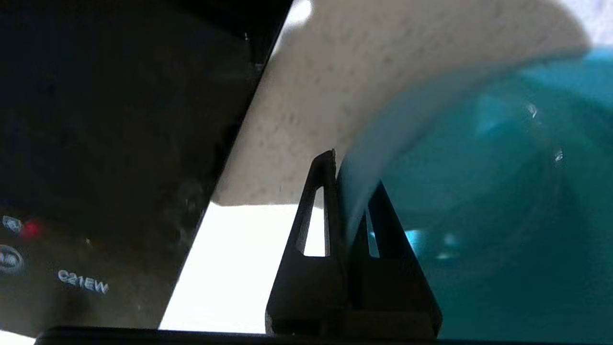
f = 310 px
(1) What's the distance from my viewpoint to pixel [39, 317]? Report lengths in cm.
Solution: ~14.7 centimetres.
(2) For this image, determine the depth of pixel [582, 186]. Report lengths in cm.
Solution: ~14.2 centimetres.
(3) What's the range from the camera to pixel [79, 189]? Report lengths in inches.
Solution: ~5.0 inches.
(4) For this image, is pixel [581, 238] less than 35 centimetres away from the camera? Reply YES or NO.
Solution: YES.
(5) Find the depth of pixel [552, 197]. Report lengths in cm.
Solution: ~15.0 centimetres.
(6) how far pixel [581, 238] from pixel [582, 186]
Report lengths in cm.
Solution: ~2.4 centimetres.
